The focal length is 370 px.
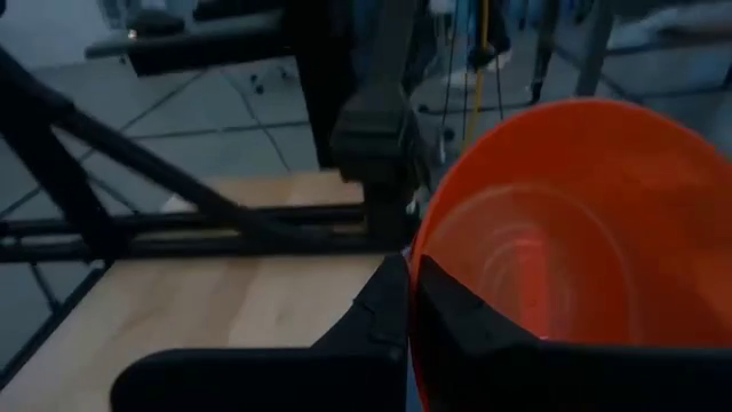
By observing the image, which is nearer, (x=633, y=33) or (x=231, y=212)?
(x=231, y=212)

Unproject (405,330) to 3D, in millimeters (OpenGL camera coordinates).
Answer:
(6, -22, -65)

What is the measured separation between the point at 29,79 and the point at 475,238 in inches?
17.34

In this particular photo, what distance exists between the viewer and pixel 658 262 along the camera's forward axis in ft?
0.485

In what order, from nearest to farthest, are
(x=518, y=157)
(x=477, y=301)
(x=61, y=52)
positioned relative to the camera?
1. (x=477, y=301)
2. (x=518, y=157)
3. (x=61, y=52)

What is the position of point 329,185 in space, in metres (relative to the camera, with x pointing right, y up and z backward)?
(-0.057, 0.030, -0.546)

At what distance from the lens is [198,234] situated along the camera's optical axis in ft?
1.584

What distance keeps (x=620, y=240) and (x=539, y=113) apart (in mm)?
70

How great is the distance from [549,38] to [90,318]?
254.0 cm

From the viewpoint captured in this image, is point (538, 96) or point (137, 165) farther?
point (538, 96)

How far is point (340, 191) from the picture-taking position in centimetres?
53.0

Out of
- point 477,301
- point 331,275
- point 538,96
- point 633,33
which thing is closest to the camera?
point 477,301

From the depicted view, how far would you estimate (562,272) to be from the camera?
15.2 cm

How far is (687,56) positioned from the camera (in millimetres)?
2702

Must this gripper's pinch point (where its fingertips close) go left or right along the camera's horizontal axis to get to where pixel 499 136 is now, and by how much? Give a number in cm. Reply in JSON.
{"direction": "right", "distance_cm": 3.4}

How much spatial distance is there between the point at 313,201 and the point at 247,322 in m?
0.197

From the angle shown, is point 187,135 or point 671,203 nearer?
point 671,203

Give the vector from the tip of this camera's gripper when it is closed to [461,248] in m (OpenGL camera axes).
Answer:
(0.025, 0.002, -0.033)

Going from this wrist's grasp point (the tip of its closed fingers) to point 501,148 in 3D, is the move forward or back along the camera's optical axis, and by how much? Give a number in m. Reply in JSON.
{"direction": "forward", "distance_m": 0.022}

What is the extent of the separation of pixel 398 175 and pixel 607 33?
177.9 cm

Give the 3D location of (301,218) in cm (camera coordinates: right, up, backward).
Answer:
(-8.4, -1.4, -46.5)

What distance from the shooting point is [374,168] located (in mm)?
352

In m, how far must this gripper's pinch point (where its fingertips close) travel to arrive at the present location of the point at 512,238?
0.062

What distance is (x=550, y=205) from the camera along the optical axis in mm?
152

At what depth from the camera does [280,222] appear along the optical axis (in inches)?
17.79

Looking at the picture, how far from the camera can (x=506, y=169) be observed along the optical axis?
0.142 m

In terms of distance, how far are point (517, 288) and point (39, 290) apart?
22.27 inches
